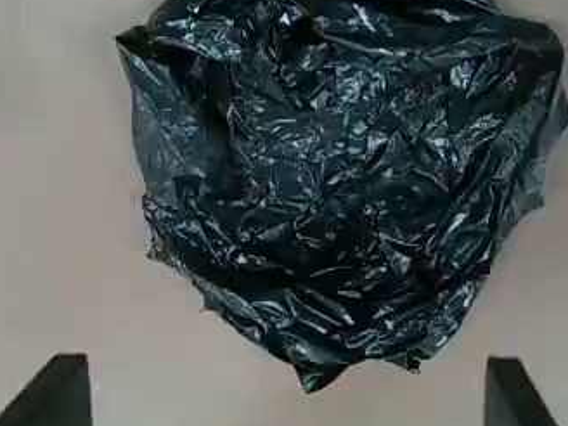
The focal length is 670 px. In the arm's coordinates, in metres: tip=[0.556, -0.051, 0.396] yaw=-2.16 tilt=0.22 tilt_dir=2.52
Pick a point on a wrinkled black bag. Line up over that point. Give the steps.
Wrinkled black bag: at (348, 123)
Going straight down, the gripper lands at: (327, 46)
Gap right in the image ≈ 0.016 m
Gap up in the image ≈ -0.066 m
Image right, in the arm's axes = (cos(yaw), sin(yaw)) = (cos(-2.16), sin(-2.16)) = (-0.556, -0.831)
Image up, in the arm's axes = (-sin(yaw), cos(yaw)) = (0.831, -0.556)
Move = gap right · image right + gap up · image up = 0.016 · (-0.556, -0.831) + (-0.066) · (0.831, -0.556) = (-0.064, 0.023) m
Goal = tip + move = (0.556, -0.051) + (-0.064, 0.023) = (0.492, -0.028) m
Distance to move = √((-0.064)² + 0.023²) = 0.068 m
Already lined up (within 0.02 m)? 0.068 ≥ 0.02, so no
